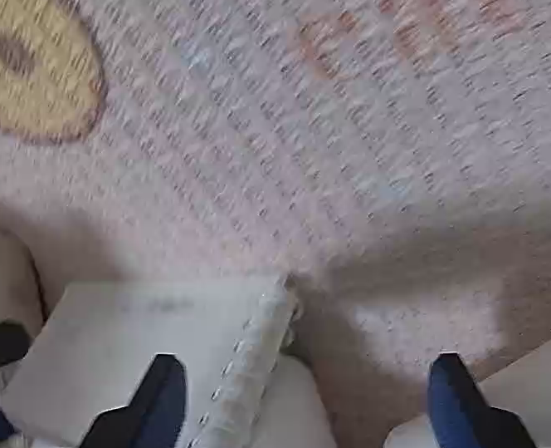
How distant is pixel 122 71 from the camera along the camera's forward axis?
138 mm

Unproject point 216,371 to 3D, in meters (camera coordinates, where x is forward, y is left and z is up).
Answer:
(0.174, 0.021, -0.052)

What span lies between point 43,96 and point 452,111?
0.12m

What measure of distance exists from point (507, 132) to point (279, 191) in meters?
0.07

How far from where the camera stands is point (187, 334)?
19.0 centimetres

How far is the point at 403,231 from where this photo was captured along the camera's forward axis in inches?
6.25

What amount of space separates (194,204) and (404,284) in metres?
0.08

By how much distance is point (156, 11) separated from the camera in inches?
4.90

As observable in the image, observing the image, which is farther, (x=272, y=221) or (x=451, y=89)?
(x=272, y=221)

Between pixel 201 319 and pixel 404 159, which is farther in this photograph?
pixel 201 319

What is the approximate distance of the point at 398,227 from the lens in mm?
158

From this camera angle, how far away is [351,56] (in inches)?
4.94

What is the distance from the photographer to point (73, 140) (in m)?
0.16

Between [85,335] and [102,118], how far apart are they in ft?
0.36

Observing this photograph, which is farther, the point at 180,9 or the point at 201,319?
the point at 201,319

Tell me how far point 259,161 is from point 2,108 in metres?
0.10

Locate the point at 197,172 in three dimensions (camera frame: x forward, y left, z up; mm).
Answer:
(159, 24, 16)

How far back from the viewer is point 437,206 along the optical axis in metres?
0.15

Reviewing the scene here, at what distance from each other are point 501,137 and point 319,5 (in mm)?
62

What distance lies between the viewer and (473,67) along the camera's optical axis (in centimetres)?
12.1

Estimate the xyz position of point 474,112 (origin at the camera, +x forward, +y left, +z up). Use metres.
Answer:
(0.129, -0.054, 0.030)
